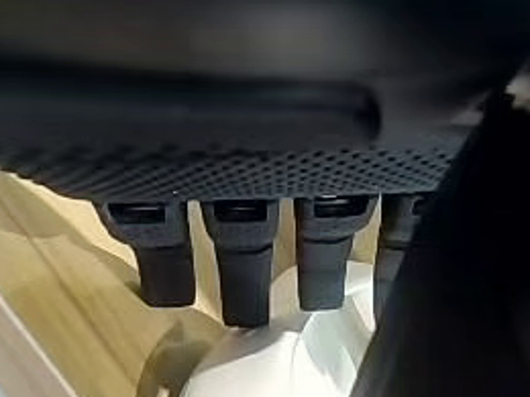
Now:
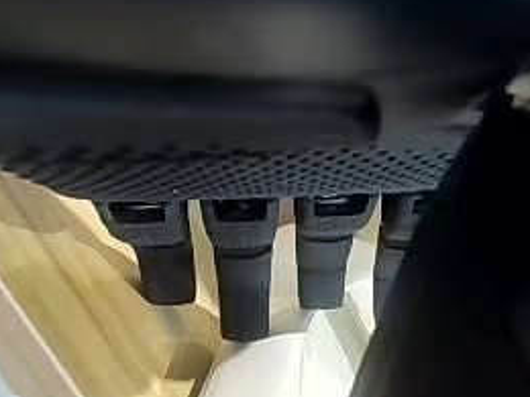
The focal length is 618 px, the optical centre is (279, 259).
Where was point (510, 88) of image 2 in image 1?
on the gripper
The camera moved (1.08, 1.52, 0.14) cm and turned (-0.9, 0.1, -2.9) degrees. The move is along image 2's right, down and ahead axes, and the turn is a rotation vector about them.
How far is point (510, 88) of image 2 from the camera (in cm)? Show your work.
Same point in image 1: it moves with the camera, so can't triangulate
Depth by eye ≈ 6.0 cm
